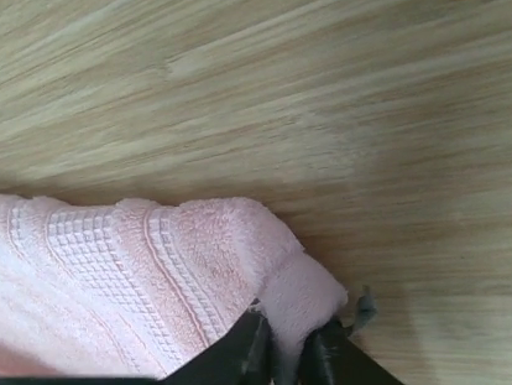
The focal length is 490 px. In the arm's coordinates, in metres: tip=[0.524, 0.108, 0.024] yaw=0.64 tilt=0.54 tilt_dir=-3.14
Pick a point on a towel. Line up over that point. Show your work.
Towel: at (16, 286)
Going straight down, the gripper lands at: (292, 298)
Error right in the image ~ -0.126 m
Error up in the image ~ -0.030 m, after correcting for the viewing angle (in raw pixels, the point is above the landing spot)
Image right, in the arm's axes = (cos(yaw), sin(yaw)) = (cos(0.64), sin(0.64)) = (0.802, 0.597)
Image up, in the arm's axes = (-sin(yaw), cos(yaw)) = (-0.597, 0.802)
Move = error right * image right + error up * image up = -0.126 * (0.802, 0.597) + (-0.030) * (-0.597, 0.802) = (-0.083, -0.099) m
New position = tip + move = (0.524, 0.108) + (-0.083, -0.099) = (0.441, 0.009) m
Distance to move = sqrt((-0.083)**2 + (-0.099)**2) = 0.129 m
Lined up before moving (within 0.02 m)? 0.129 >= 0.02, so no
